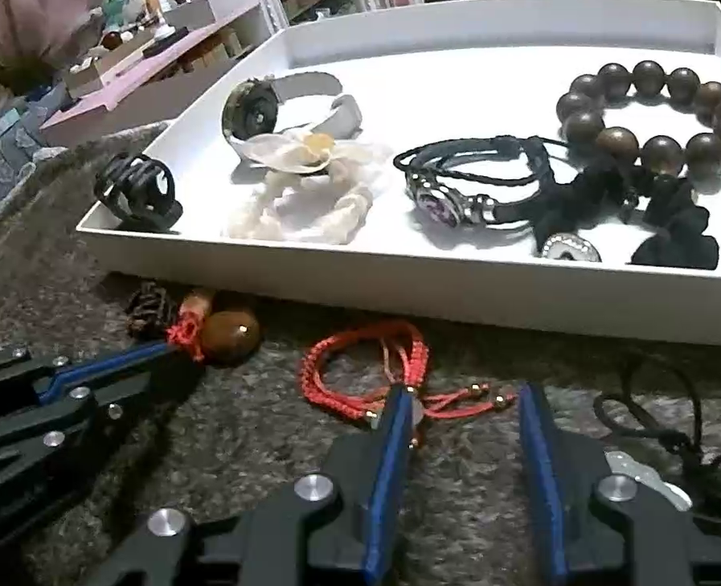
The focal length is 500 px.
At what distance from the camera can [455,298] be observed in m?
0.15

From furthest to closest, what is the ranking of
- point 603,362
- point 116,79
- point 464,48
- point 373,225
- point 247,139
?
point 116,79
point 464,48
point 247,139
point 373,225
point 603,362

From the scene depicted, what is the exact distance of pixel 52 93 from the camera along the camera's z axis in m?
1.34

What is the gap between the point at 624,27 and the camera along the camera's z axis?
0.810 feet

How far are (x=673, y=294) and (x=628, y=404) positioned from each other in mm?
33

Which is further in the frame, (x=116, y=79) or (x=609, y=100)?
(x=116, y=79)

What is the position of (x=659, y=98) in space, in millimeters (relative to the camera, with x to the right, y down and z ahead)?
(151, -101, 207)

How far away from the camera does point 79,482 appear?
0.11 meters

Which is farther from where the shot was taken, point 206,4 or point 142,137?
point 206,4

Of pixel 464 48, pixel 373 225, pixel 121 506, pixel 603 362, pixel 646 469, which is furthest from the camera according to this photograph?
pixel 464 48

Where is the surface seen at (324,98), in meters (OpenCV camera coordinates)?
(-0.028, -0.128, 0.312)

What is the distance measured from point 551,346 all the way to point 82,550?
18.6 centimetres

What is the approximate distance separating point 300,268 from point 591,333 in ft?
0.32

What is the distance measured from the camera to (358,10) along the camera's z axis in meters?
2.08

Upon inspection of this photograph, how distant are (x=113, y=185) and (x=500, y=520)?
0.23 m

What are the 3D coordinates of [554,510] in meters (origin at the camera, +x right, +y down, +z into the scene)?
(0.031, 0.037, 0.073)

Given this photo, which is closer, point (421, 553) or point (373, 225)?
point (421, 553)

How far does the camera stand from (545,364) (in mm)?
141

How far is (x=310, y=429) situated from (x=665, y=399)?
10.8cm

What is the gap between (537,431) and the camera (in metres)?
0.10

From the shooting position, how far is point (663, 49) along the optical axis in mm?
239

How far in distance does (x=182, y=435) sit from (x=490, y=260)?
0.12 meters

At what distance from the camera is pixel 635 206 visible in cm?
15.9
